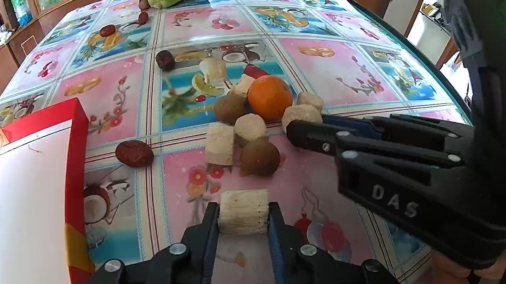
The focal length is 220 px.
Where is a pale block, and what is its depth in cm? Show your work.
Pixel: (244, 209)
Edge pixels: (219, 212), (268, 212)
Size in pixels = 268 - 219 = 49 px
Physical size: about 2.5 cm
Depth = focal length * physical size / size in pixels = 220 * 2.5 / 49 = 11.2 cm
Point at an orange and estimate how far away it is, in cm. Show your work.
Pixel: (270, 95)
Edge pixels: (252, 83), (285, 109)
Size in pixels = sqrt((285 - 252)^2 + (109 - 83)^2) = 42 px
Physical size: about 3.1 cm
Depth = focal length * physical size / size in pixels = 220 * 3.1 / 42 = 16.2 cm
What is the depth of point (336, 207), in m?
0.134
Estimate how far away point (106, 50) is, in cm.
23.0
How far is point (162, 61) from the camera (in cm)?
19.2
